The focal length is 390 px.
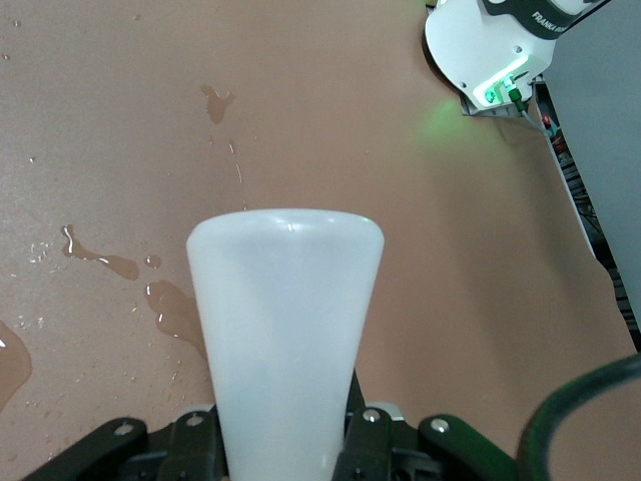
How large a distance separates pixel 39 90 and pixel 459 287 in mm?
438

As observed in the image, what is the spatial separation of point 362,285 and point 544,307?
19.11 inches

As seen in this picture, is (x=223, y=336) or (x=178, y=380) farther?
(x=178, y=380)

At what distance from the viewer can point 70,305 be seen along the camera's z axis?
263 mm

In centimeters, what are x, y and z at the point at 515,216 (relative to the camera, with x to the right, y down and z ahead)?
(27.1, -3.5, 54.3)

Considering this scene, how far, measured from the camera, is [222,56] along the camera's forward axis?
380 millimetres

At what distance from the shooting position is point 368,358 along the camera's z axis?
36.4 centimetres

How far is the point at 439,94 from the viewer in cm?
53.6

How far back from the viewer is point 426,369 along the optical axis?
39.3cm

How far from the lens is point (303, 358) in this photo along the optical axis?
0.117 meters

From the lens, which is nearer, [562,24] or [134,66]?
[134,66]

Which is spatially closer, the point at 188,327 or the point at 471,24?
the point at 188,327

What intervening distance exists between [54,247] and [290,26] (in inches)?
13.20

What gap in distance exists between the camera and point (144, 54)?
1.118ft

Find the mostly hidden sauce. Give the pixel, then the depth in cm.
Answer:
[284,340], 11.7 cm

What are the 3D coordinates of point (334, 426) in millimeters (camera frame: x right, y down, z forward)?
(3, 56, 116)

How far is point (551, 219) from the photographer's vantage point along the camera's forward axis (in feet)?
1.920

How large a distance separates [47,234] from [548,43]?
0.567 metres
